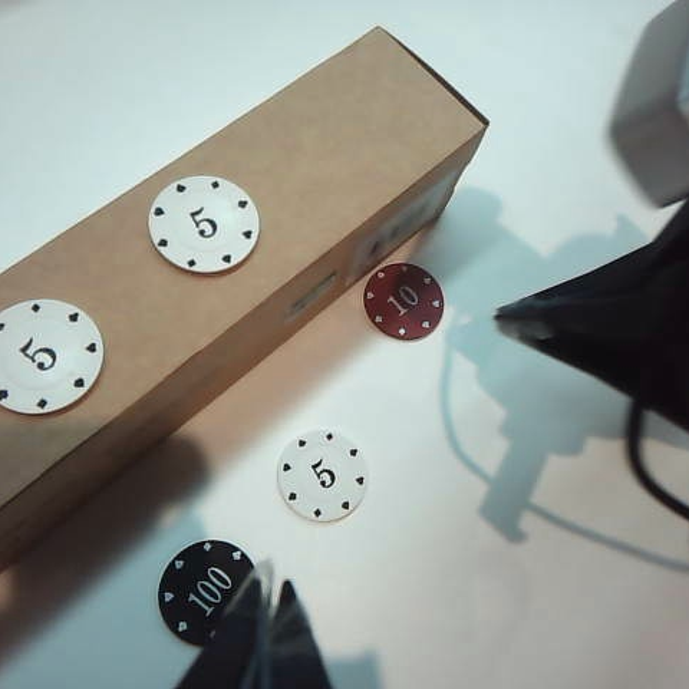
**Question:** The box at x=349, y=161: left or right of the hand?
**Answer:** Right, no doubt.

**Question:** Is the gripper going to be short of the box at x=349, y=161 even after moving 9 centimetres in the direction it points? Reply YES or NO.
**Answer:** YES

